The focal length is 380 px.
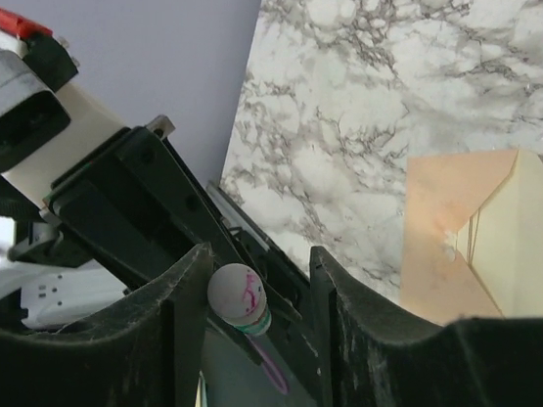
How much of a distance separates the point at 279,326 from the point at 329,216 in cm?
20.0

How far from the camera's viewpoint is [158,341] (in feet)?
0.28

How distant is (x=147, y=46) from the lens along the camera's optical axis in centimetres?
67.2

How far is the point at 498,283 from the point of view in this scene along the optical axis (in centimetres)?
31.9

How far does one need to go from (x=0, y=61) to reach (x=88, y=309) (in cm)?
40.6

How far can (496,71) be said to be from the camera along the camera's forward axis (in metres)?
0.33

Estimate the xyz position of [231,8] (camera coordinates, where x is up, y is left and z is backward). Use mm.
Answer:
(363, 75, -709)

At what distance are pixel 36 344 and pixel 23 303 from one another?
1.681ft

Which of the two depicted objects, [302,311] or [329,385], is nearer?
[329,385]

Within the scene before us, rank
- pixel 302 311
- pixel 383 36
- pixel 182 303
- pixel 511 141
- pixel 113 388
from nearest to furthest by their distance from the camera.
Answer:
pixel 113 388
pixel 182 303
pixel 511 141
pixel 383 36
pixel 302 311

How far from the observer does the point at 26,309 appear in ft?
1.52

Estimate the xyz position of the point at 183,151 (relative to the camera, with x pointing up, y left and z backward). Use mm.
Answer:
(107, 180, -787)

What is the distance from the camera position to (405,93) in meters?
0.41

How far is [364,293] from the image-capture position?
0.307ft

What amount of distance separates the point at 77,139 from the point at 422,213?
31.8 cm

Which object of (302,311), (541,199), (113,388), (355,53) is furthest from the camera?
(302,311)

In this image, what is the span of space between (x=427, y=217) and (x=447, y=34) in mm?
180

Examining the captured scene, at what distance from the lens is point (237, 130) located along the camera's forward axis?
74.3cm

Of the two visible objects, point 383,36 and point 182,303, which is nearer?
point 182,303

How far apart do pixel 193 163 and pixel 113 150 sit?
63.0cm

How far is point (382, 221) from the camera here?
1.407 feet

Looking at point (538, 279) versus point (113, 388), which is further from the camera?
point (538, 279)

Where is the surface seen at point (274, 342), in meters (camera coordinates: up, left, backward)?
(-0.218, -0.005, -0.600)
